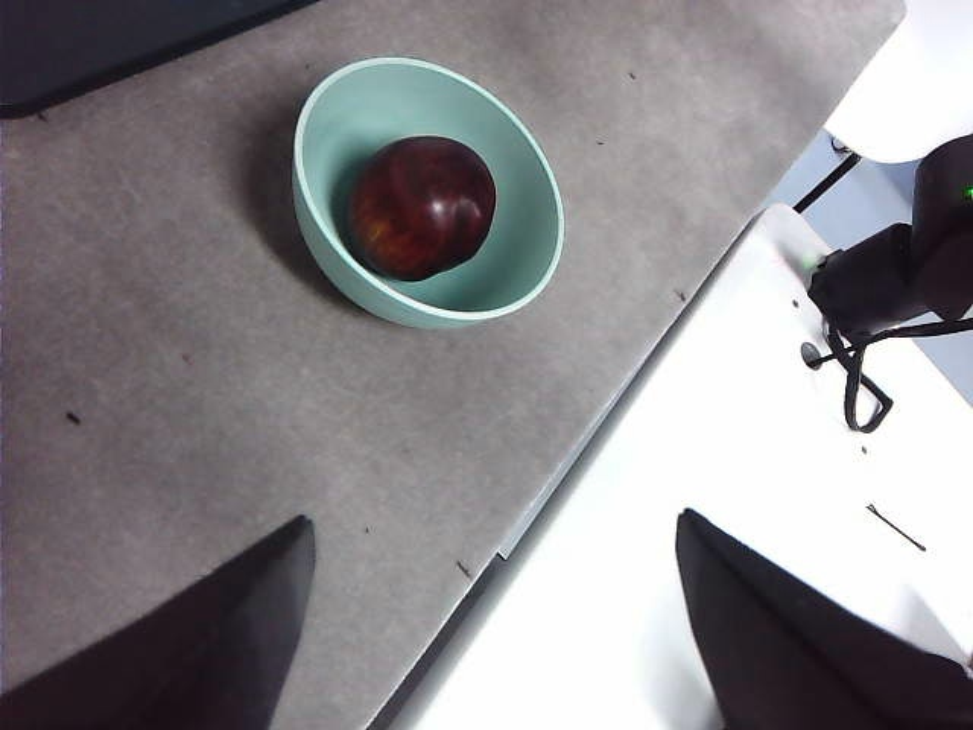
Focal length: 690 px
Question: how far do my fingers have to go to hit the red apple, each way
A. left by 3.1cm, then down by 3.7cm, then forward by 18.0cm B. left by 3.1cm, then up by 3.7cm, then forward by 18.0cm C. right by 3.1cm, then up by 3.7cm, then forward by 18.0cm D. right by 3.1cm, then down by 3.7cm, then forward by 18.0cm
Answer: B. left by 3.1cm, then up by 3.7cm, then forward by 18.0cm

